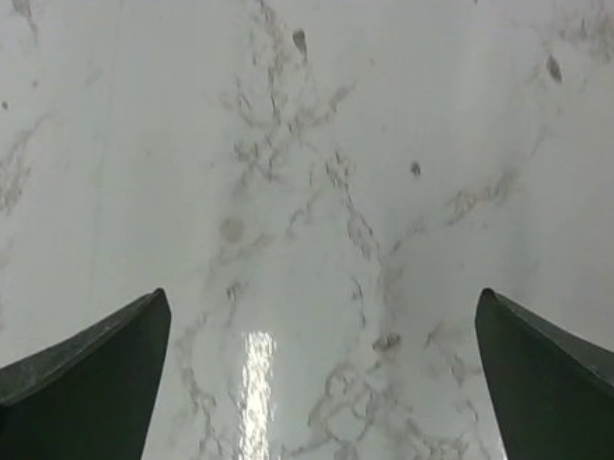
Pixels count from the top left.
Prompt: Which lies at a shorter distance from the camera: the spot at <582, 289> or the spot at <293, 209>?
Response: spot at <582, 289>

Prompt: Order the spot at <142, 408> and the spot at <124, 250> by distance to the camera: which is closest?
Response: spot at <142, 408>

Prompt: What distance is the spot at <519, 37> from the camera at, in cm? Digits only.
Response: 26.1

